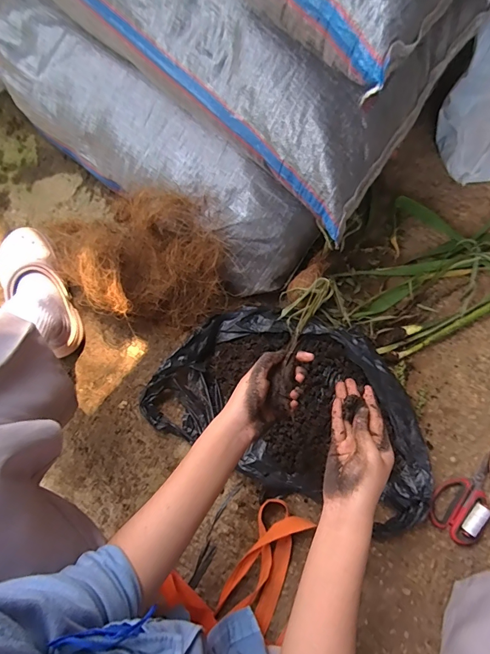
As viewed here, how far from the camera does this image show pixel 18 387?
1.402 ft

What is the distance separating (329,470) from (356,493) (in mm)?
48

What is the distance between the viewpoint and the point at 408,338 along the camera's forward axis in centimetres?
71.5

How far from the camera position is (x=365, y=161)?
0.56 m

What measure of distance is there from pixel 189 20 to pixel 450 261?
608 mm

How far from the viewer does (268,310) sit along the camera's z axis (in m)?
0.74

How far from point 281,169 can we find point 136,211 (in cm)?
26.0

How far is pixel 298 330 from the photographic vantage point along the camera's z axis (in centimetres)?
49.4

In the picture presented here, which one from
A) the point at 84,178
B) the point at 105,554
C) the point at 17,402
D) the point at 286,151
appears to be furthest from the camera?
the point at 84,178

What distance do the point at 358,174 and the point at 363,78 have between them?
0.536 ft

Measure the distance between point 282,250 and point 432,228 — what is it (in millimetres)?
353

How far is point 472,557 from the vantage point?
0.58 meters

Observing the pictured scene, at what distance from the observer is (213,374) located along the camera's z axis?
0.70 m

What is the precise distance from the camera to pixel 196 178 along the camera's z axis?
70.3 centimetres

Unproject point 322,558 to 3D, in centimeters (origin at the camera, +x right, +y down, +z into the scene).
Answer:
(8.0, 23.8, 36.8)

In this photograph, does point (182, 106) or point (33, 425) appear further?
point (182, 106)

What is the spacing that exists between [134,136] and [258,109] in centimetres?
28.4

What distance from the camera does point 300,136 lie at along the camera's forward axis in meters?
0.55

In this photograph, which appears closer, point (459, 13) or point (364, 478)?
point (364, 478)

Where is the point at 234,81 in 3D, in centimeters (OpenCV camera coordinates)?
(-1.3, -33.9, 56.2)

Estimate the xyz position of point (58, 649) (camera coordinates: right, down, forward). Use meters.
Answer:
(-0.129, 0.224, 0.253)

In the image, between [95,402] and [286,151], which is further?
[95,402]

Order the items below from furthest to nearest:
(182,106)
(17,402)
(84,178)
(84,178), (182,106), (17,402)
